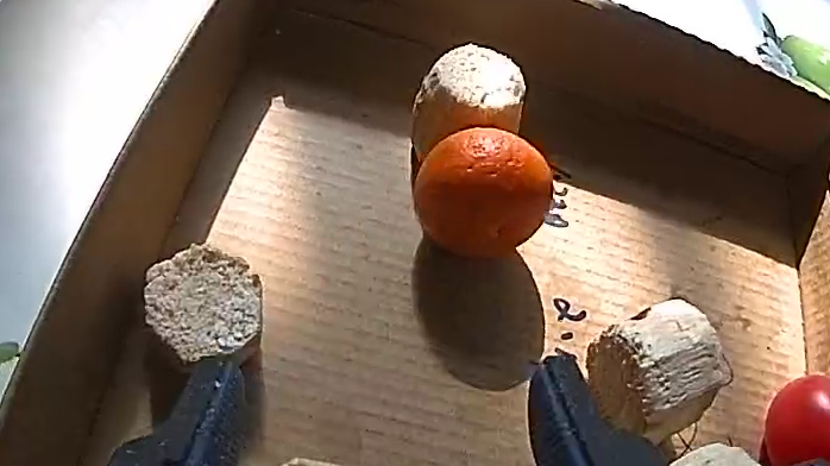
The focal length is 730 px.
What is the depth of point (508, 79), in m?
0.18
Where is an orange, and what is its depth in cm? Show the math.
Pixel: (480, 194)
Edge pixels: (419, 171), (546, 214)
Span in the image = sqrt((546 - 419)^2 + (214 - 171)^2) = 134 px
Physical span ≈ 3.2 cm
Depth = focal length * physical span / span in the image = 730 * 3.2 / 134 = 17.4 cm
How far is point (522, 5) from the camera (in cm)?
20.9
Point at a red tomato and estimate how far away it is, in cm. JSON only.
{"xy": [817, 420], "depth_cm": 15.9}
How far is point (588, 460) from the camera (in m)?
0.09
